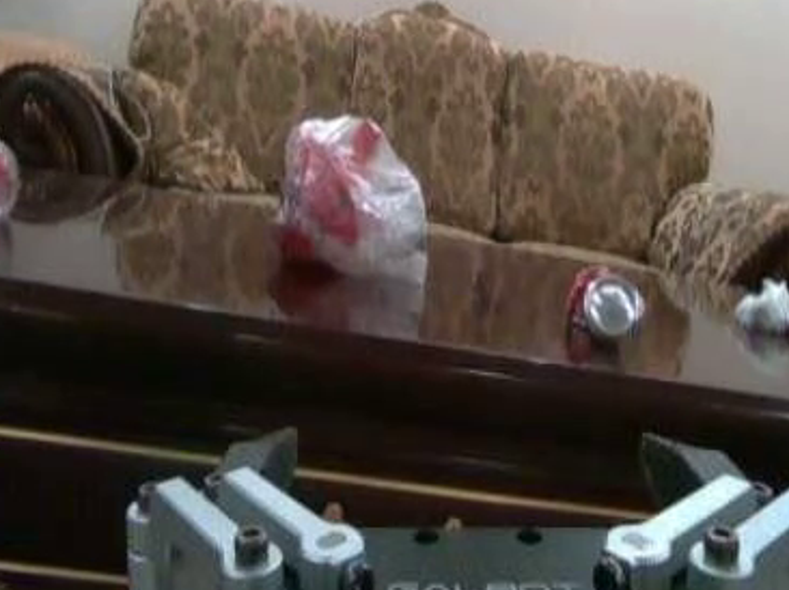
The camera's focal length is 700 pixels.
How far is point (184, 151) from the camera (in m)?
1.972
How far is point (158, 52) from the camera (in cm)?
234.1
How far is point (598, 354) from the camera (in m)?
0.689
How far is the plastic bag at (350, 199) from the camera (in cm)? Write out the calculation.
Real size ≈ 16.4 cm
Opposite edges: (283, 199), (423, 199)
Size in the image = 423 − 283 = 140 px
Depth = focal length × real size ÷ size in the image = 700 × 16.4 ÷ 140 = 82.0 cm
